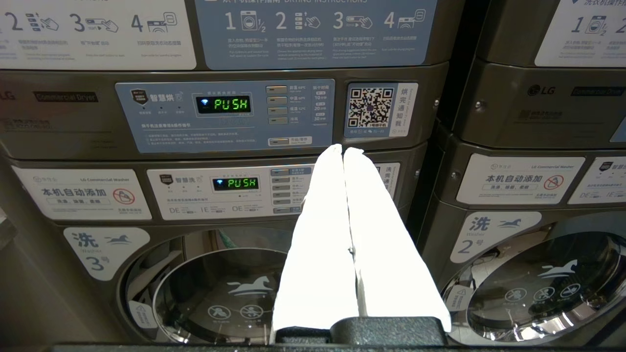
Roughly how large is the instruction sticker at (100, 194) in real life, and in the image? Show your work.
Physical span ≈ 19.4 cm
Edge pixels: (29, 192), (143, 196)
Span in the image = √((143 - 29)² + (196 - 192)²) = 114 px
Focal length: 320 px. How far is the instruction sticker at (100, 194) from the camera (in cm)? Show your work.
Distance from the camera = focal length × physical span / span in the image = 320 × 19.4 / 114 = 54.5 cm
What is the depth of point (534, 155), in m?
0.530
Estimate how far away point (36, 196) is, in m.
0.534
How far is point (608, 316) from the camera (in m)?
0.905
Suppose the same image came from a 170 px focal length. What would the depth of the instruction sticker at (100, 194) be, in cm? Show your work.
Distance from the camera = focal length × physical span / span in the image = 170 × 19.4 / 114 = 28.9 cm
